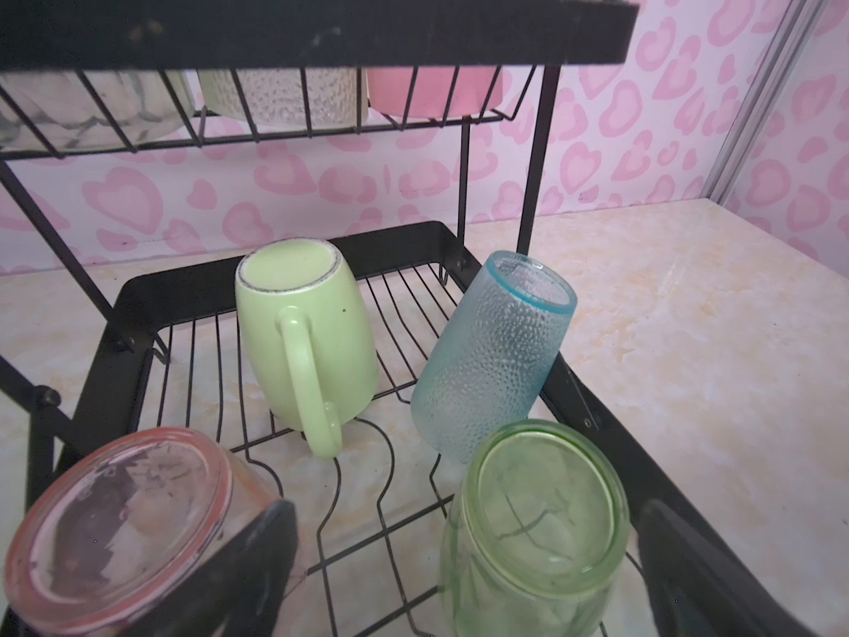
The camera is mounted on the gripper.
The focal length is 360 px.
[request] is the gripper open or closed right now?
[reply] it's open
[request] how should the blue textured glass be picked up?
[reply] gently, it could break
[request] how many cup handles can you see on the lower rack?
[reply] just one
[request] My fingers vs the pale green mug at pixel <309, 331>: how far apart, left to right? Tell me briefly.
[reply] 8.3 cm left, more or less.
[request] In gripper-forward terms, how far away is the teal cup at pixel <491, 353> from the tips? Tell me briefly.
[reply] Still 10.8 cm.
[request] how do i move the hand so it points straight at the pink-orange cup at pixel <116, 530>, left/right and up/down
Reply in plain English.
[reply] 12.2 cm left and 3.2 cm down to line up with the pink-orange cup at pixel <116, 530>.
